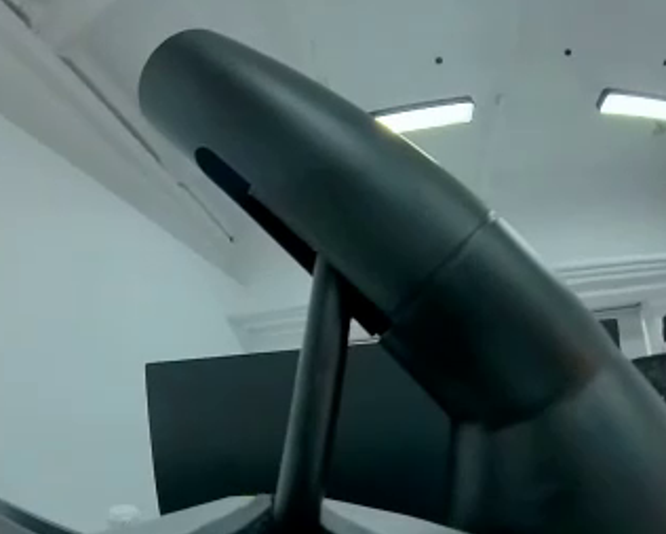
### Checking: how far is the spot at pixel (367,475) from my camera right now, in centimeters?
32.3 centimeters

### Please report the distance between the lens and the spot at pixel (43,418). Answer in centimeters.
88.4 centimeters

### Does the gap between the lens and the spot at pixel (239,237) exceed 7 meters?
No

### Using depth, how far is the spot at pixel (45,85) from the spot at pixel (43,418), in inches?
80.9 inches

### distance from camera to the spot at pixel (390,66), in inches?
96.1 inches

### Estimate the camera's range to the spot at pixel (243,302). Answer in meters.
3.374 meters

